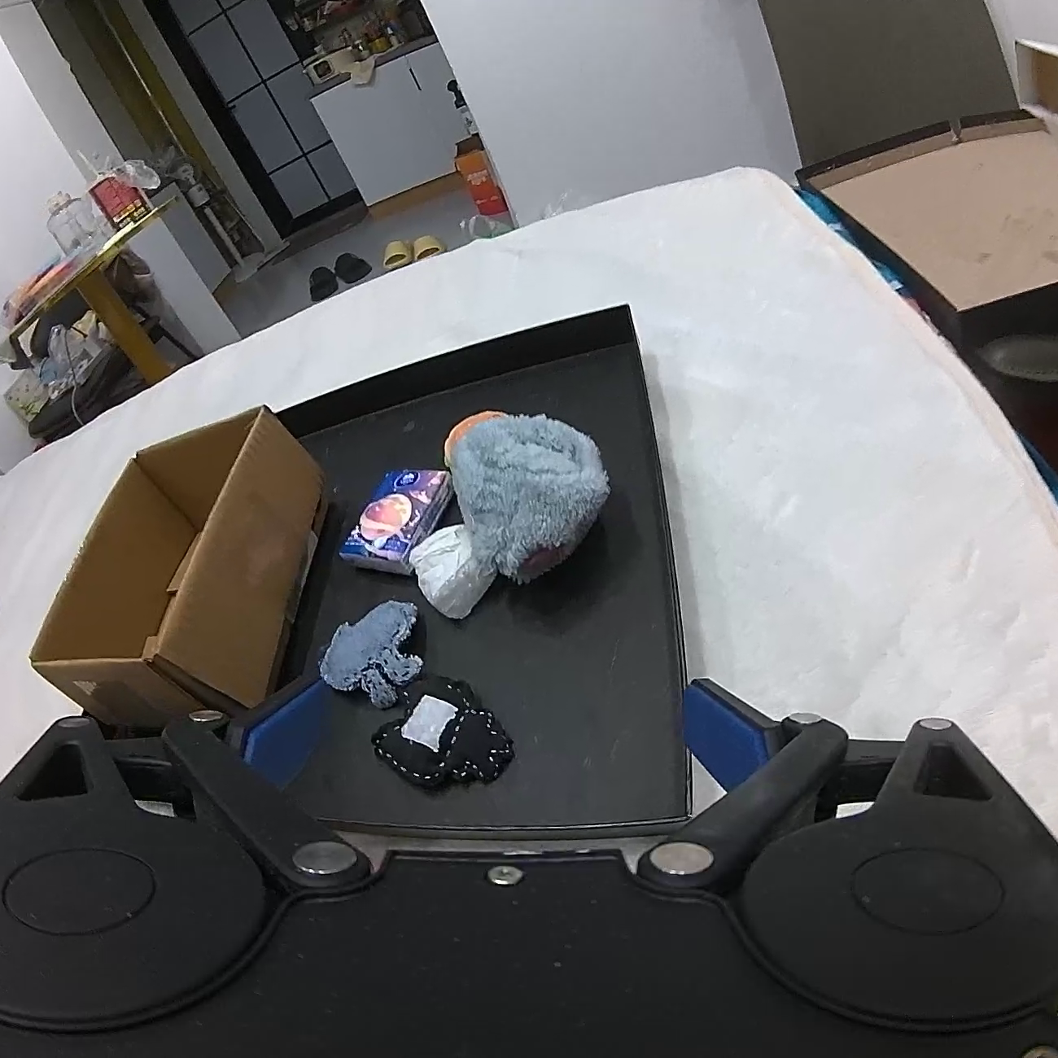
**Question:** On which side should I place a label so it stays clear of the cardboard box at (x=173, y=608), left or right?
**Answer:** Right.

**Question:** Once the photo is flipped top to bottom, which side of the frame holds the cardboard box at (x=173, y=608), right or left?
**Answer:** Left.

